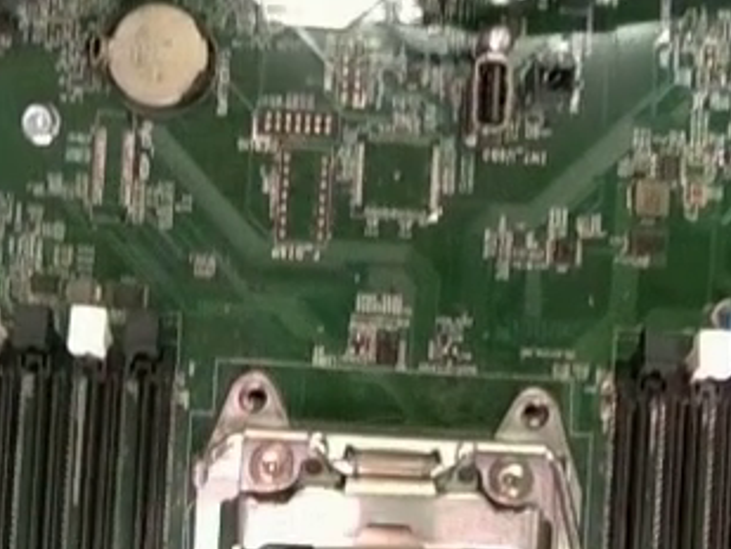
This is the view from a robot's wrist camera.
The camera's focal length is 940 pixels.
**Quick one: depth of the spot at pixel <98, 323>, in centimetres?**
About 17 centimetres

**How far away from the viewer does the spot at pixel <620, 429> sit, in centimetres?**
About 19 centimetres

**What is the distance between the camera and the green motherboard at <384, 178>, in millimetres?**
About 189 millimetres

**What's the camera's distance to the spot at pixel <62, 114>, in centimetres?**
About 19 centimetres

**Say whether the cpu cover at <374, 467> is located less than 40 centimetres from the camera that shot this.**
Yes

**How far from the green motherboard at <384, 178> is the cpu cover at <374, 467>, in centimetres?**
About 6 centimetres

